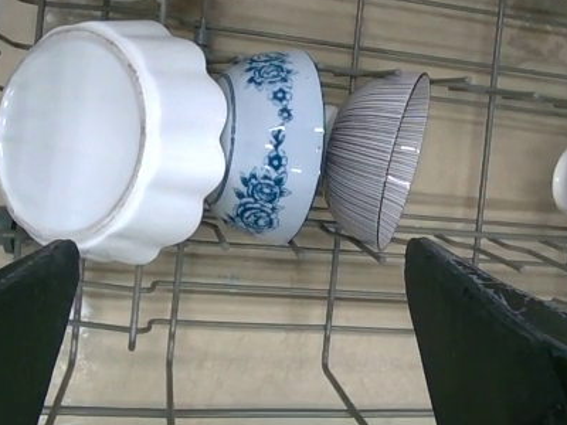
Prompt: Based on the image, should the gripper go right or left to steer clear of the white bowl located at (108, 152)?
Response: right

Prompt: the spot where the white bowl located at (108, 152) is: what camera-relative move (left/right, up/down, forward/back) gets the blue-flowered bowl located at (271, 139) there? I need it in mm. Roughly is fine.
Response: left 79 mm; down 6 mm; back 9 mm

